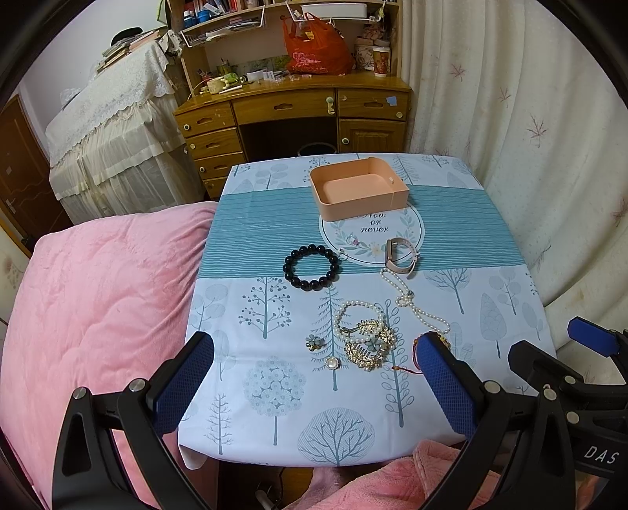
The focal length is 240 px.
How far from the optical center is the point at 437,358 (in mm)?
88

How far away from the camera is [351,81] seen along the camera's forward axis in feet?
2.819

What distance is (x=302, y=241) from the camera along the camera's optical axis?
43.7 centimetres

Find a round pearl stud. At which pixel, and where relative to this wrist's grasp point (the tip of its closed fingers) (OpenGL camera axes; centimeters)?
(333, 362), offset (2.8, -9.7, -18.1)

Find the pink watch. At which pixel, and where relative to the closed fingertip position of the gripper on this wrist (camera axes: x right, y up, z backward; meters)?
[400, 257], offset (0.152, 0.050, -0.270)

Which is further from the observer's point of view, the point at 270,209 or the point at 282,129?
the point at 282,129

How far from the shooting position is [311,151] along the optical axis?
142.1 cm

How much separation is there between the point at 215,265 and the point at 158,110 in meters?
1.187

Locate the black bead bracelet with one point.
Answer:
(311,267)

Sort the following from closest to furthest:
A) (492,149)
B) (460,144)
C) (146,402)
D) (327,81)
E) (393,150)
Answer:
(146,402) → (492,149) → (460,144) → (327,81) → (393,150)

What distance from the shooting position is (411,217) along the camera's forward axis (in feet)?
1.472

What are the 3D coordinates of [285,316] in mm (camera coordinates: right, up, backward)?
(-42, -76, -362)

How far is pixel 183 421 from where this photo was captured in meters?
0.273

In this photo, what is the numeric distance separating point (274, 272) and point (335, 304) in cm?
11.8

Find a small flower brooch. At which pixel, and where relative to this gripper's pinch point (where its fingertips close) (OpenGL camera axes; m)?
(314, 342), offset (0.003, -0.072, -0.197)

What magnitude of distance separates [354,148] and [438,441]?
121.6 centimetres

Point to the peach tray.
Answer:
(359,198)

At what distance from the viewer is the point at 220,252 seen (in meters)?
0.443

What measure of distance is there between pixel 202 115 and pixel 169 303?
0.964 metres

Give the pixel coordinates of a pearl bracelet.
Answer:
(359, 316)

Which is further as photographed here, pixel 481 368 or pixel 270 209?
pixel 270 209

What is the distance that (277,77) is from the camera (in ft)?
3.132

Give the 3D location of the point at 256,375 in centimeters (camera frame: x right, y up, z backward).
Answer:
(-8.0, -15.6, -31.4)
